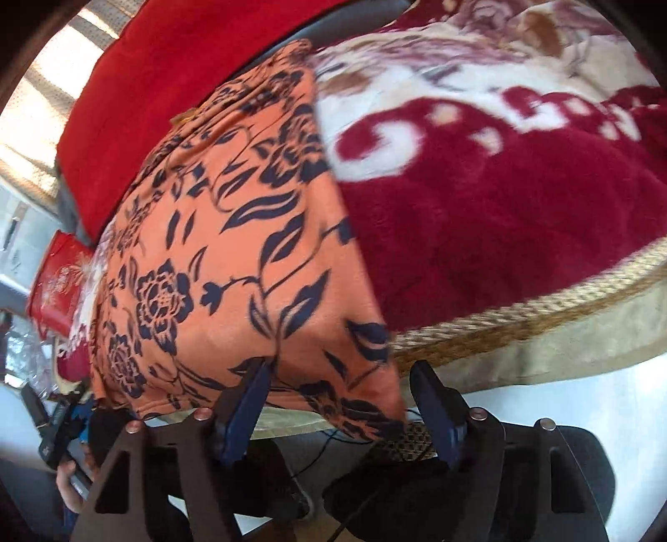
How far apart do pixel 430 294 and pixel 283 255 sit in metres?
0.067

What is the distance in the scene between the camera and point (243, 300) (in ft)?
0.398

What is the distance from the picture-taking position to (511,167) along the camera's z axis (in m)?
0.086

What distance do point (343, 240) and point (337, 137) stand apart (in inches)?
2.71

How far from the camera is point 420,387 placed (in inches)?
3.86

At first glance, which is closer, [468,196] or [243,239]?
[468,196]

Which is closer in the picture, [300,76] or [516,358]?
[516,358]

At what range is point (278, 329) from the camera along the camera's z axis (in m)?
0.113

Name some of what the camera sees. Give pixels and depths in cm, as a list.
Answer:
- blanket [500,217]: 8.8 cm

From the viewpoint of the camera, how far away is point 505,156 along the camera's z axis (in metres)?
0.087

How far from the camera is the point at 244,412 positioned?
0.080 m

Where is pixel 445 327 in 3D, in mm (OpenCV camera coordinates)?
(49, 16, 107)

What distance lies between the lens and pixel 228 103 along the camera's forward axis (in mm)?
209

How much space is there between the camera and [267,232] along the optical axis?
0.120 m

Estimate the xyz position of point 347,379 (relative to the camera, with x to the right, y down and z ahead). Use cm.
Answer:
(0.5, 3.7, 10.5)

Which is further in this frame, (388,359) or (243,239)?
(243,239)

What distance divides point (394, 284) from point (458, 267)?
2.9 centimetres

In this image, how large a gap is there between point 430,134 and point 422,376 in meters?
0.112
